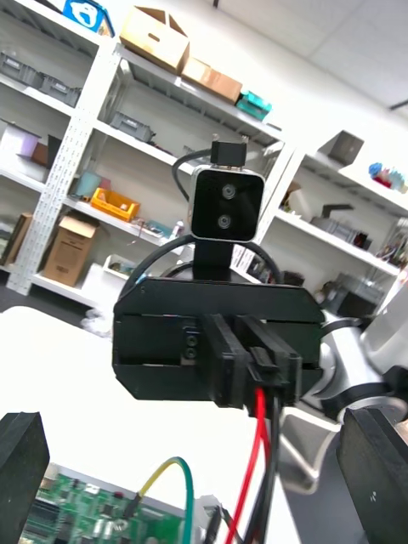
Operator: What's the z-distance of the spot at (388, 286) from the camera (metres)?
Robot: 2.75 m
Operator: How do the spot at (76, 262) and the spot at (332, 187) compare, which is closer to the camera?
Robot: the spot at (76, 262)
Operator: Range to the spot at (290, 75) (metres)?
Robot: 2.61 m
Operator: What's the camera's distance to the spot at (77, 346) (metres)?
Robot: 0.85 m
